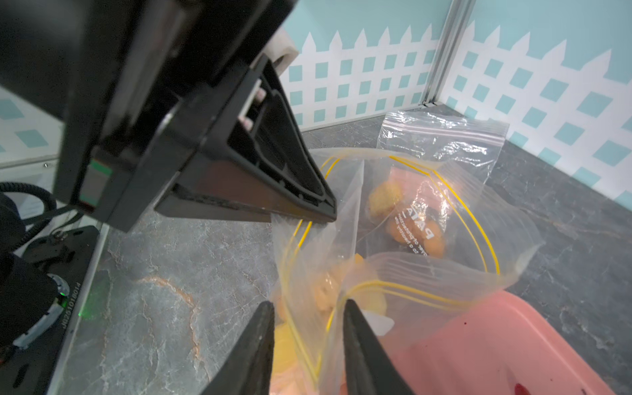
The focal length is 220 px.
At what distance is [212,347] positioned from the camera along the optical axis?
0.21 meters

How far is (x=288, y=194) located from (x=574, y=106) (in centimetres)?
57.2

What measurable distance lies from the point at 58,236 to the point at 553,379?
1.736ft

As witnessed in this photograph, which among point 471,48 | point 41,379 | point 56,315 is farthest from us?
point 471,48

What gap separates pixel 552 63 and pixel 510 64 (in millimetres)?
68

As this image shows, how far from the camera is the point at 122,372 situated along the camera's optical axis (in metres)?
0.19

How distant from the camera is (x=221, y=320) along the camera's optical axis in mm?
225

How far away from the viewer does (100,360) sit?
19.9 centimetres

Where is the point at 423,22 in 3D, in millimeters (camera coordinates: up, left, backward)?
(372, -242, -507)

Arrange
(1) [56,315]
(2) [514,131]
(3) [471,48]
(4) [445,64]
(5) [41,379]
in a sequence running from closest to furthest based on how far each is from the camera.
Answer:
(5) [41,379] < (1) [56,315] < (2) [514,131] < (3) [471,48] < (4) [445,64]

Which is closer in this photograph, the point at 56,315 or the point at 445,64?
the point at 56,315

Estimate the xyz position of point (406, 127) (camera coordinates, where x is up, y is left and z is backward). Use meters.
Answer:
(0.085, -0.117, -0.295)

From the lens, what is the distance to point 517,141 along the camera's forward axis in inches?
19.12

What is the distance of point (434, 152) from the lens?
0.912ft

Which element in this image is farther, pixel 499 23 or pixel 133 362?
pixel 499 23

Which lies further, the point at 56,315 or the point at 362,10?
the point at 362,10

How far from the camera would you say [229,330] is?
22.0 cm

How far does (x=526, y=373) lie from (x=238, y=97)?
0.30 m

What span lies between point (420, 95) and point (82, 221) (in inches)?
30.02

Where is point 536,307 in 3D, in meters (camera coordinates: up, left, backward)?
(-0.107, -0.229, -0.245)

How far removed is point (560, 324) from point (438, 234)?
0.13 m

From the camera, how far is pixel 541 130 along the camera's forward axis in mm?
446

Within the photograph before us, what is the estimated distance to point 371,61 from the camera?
1.693 ft
